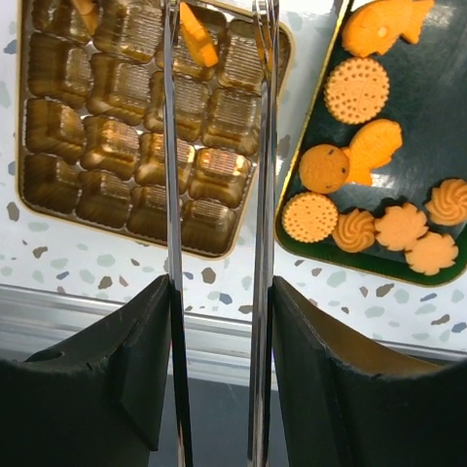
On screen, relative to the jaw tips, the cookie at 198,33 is higher.
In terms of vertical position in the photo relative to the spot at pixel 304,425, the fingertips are further up.
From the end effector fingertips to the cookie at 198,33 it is 0.168 m.
